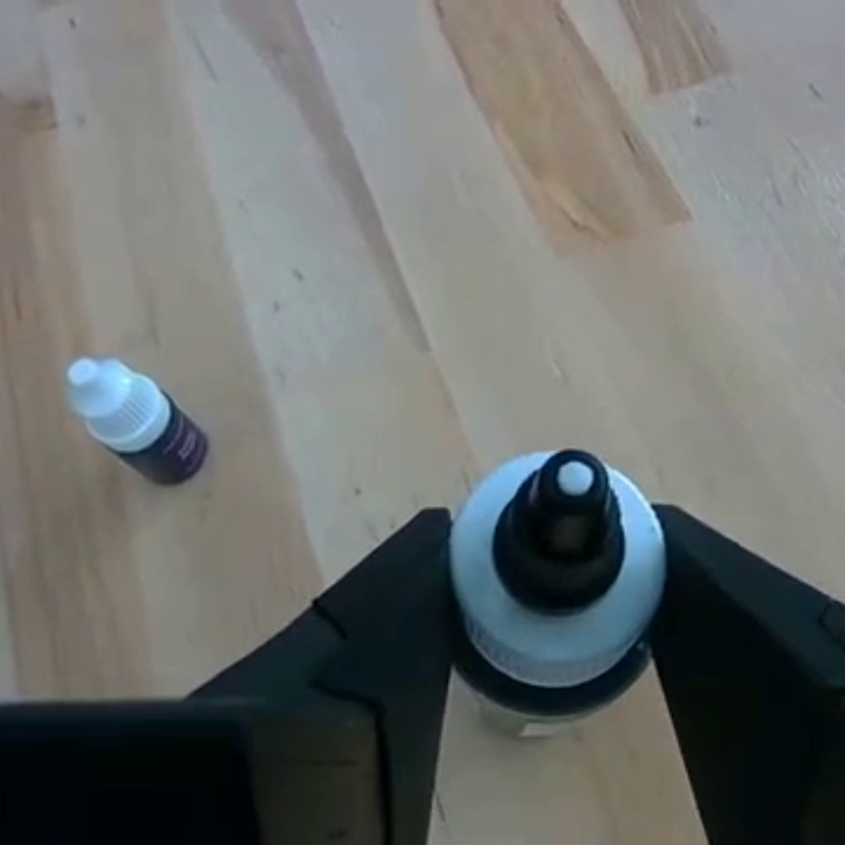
Question: the small bottle located at column 132, row 414, width
Answer in a sentence.
Answer: Width-wise, the small bottle located at column 132, row 414 comes in at 0.7in.

